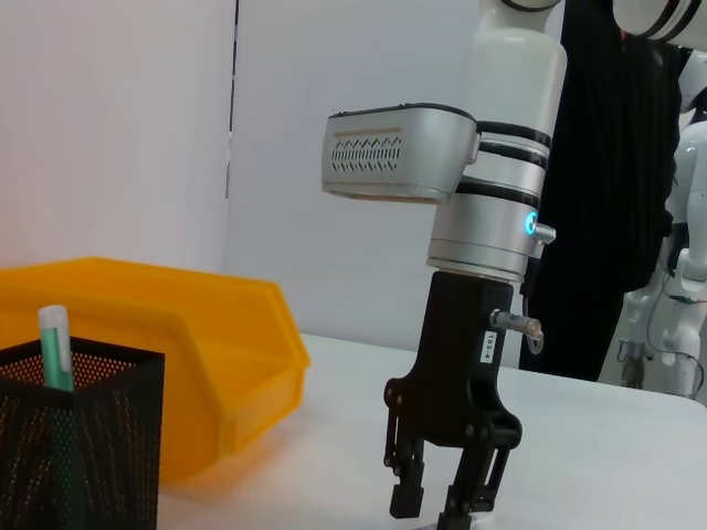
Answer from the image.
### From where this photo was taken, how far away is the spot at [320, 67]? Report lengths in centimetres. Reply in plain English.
From where the picture was taken, the spot at [320, 67] is about 83.4 cm away.

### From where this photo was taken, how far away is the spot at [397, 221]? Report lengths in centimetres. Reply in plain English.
From where the picture was taken, the spot at [397, 221] is about 82.8 cm away.

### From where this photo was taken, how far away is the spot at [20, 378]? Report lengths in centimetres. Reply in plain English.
From where the picture was taken, the spot at [20, 378] is about 35.8 cm away.

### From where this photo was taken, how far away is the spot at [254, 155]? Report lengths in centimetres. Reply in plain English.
From where the picture was taken, the spot at [254, 155] is about 87.3 cm away.

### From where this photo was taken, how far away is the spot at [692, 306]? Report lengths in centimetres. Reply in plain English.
From where the picture was taken, the spot at [692, 306] is about 160.9 cm away.

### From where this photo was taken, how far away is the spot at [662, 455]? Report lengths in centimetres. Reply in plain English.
From where the picture was taken, the spot at [662, 455] is about 55.8 cm away.

